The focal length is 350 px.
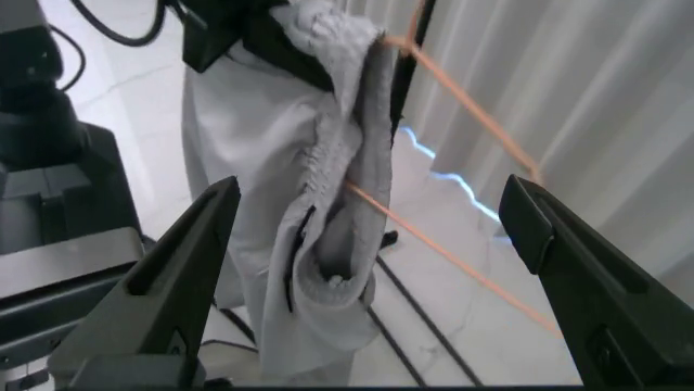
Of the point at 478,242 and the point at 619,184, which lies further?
the point at 478,242

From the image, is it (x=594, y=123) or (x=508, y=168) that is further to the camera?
(x=508, y=168)

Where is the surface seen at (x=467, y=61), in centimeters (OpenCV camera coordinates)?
(48.5, -52.0, 135.6)

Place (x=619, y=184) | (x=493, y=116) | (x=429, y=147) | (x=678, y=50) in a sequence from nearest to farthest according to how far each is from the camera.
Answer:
1. (x=678, y=50)
2. (x=619, y=184)
3. (x=493, y=116)
4. (x=429, y=147)

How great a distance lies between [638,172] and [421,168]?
2.702 ft

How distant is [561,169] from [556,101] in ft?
0.751

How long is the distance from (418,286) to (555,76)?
0.821 metres

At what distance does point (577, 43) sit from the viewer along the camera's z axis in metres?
1.037

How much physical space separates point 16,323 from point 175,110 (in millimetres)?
1566

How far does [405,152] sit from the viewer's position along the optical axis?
1728 mm

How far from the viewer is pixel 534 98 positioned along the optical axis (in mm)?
1194

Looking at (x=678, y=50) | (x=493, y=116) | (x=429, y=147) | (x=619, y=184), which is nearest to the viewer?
(x=678, y=50)

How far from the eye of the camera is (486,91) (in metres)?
1.330

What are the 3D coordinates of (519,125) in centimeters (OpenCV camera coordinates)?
(64.3, -25.3, 126.5)

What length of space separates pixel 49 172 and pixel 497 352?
1185mm

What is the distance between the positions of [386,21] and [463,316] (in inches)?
53.04

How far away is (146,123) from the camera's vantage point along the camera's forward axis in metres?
1.587

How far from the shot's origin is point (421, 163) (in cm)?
169.0

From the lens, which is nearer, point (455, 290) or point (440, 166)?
point (455, 290)

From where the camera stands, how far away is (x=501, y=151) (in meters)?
1.362

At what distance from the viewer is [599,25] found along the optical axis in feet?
3.210

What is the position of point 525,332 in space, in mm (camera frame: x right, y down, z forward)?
(602, 456, 1145)

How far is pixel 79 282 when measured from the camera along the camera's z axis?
33.4 centimetres
